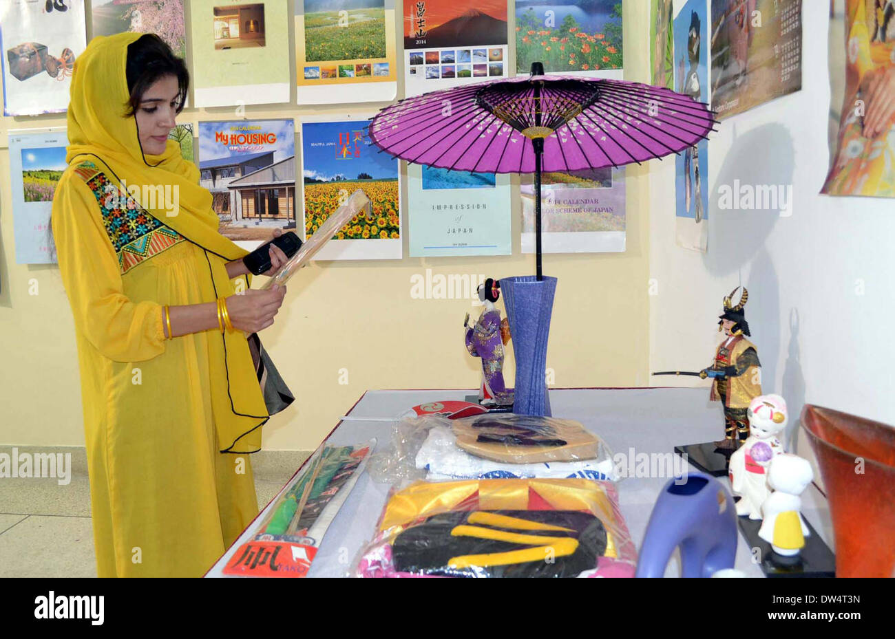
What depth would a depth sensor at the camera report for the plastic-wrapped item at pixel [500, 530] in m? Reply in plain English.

Approximately 1.45 metres.

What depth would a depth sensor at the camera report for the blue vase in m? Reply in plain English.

Approximately 1.94 metres.

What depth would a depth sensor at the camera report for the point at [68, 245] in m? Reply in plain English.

Approximately 2.02 metres.

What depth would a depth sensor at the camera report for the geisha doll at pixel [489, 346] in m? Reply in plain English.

Approximately 2.14 metres.

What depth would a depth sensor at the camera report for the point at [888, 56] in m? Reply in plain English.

Approximately 1.49 metres.

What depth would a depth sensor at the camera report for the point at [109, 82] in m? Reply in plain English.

Approximately 2.06 metres.

